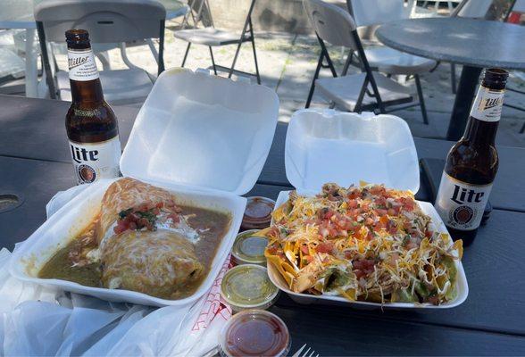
Prompt: How far away does the beer bottle at (472, 161) sit from the point where this was shot?
Response: Roughly 86.7 cm

Prompt: Judging by depth only, is the burrito at (150, 263) nearer to the viewer than the white styrofoam takeout container at (176, 160)?
Response: Yes

Prompt: what depth is the clear plastic salsa cup at (248, 288) at
Response: Roughly 78.6 cm

Prompt: What depth does the camera see pixel (177, 262) at?
Response: Roughly 76.8 cm

Prompt: Find the depth of pixel (345, 262).
Response: Roughly 76.7 cm

Prompt: Estimate how far the white styrofoam takeout container at (176, 160) lies from the clear plastic salsa cup at (248, 288) in the physical scene.
Response: Roughly 29.8 cm

